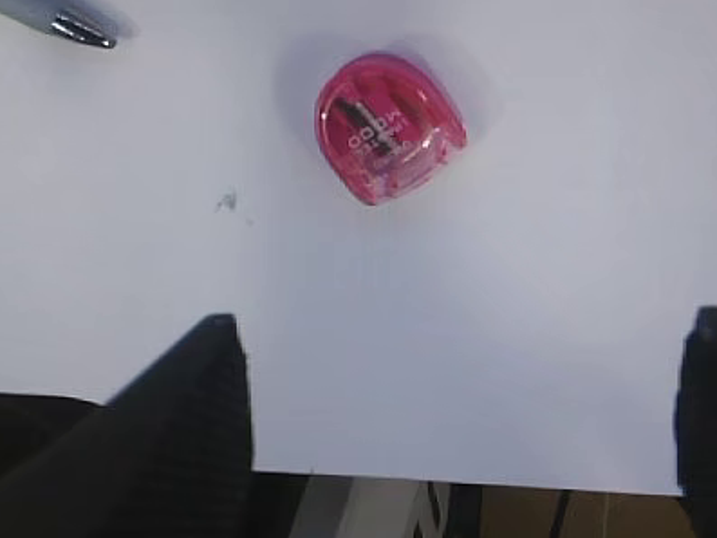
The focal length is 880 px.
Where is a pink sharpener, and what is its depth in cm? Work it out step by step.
Pixel: (387, 129)
Endpoints: (343, 69), (425, 179)
Size in pixels = √((425 - 343)² + (179 - 69)²) = 137 px
Real size ≈ 3.9 cm
Distance from the camera = focal length × real size / size in pixels = 880 × 3.9 / 137 = 25.1 cm
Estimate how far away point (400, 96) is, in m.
0.247
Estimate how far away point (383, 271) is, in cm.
27.9
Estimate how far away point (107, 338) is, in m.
0.291
